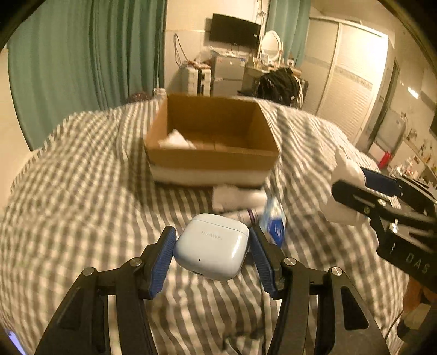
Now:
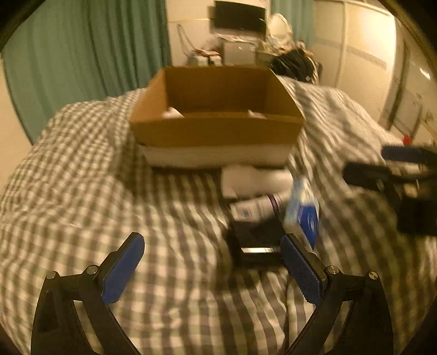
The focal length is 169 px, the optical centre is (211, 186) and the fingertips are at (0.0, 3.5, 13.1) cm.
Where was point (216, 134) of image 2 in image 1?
[212, 162]
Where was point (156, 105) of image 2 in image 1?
[160, 128]
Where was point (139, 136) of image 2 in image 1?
[151, 158]
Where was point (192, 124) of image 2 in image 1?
[194, 154]
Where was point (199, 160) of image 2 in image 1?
[196, 179]
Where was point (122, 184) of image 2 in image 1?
[133, 195]
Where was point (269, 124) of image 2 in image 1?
[251, 157]
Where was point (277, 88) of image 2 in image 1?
[260, 121]
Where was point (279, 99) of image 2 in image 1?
[261, 131]
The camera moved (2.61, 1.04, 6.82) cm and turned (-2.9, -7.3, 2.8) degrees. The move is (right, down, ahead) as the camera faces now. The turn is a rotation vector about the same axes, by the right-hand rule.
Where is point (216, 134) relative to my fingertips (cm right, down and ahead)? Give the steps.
Same point in image 1: (212, 162)
Lens distortion: too large to triangulate
Depth by eye: about 19.1 cm
Right of the camera: about 0.6 cm
Down from the camera: about -6.1 cm
Offset = (right, down, depth) - fingertips = (0.6, -6.1, 19.1) - (0.0, 3.5, 13.1) = (0.6, -9.6, 6.0) cm
Is that point where the fingertips would close? no
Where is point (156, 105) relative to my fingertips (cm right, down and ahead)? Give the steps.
Same point in image 1: (160, 128)
Lens distortion: too large to triangulate
Depth by eye: about 25.0 cm
Right of the camera: about -9.4 cm
Down from the camera: about -13.7 cm
Offset = (right, down, depth) - fingertips = (-9.4, -13.7, 25.0) - (0.0, 3.5, 13.1) = (-9.4, -17.2, 11.9) cm
Is that point where the fingertips would close? no
